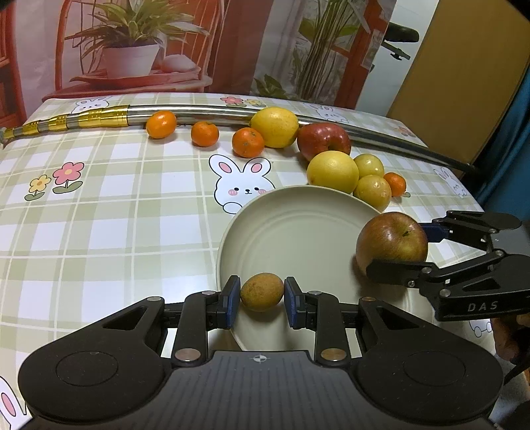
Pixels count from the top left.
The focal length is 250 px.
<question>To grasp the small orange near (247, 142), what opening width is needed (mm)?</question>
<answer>37</answer>
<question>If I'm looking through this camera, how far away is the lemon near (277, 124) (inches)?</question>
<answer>11.1</answer>
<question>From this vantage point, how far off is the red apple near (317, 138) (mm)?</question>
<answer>272</answer>
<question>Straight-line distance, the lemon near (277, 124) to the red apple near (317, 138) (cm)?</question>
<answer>5.2</answer>
